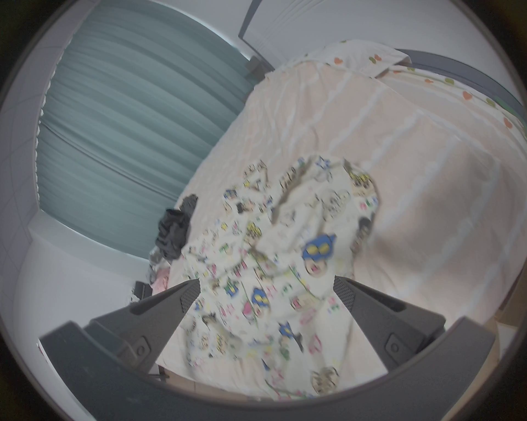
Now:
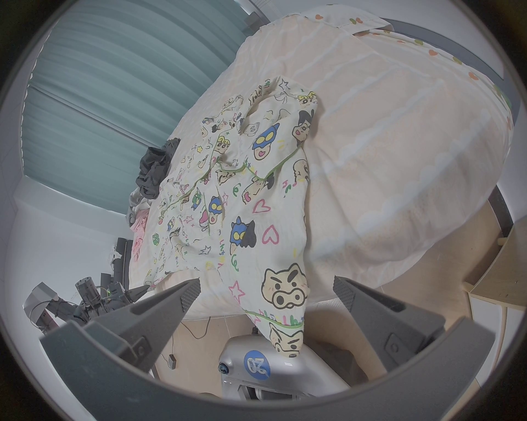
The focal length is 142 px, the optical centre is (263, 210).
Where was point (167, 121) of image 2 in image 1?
[179, 169]
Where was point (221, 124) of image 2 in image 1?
[247, 203]
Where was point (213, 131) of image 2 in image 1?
[239, 211]
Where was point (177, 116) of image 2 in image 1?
[189, 165]
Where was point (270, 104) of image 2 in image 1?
[310, 194]
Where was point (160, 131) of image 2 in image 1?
[172, 178]
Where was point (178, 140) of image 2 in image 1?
[195, 197]
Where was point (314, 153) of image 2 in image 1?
[375, 277]
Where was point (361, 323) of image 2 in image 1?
on the gripper
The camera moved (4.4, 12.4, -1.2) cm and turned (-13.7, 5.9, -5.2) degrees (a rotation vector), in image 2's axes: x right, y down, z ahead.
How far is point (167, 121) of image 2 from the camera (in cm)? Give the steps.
Same point in image 1: (179, 169)
Lens distortion: too large to triangulate
Estimated depth ≈ 121.6 cm
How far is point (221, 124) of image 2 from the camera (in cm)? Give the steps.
Same point in image 1: (247, 203)
Lens distortion: too large to triangulate
Estimated depth ≈ 33.7 cm
